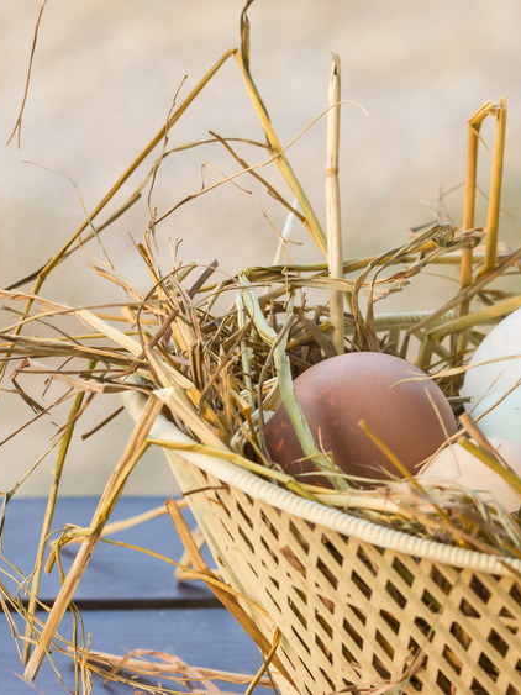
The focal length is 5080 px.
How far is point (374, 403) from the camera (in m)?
1.182
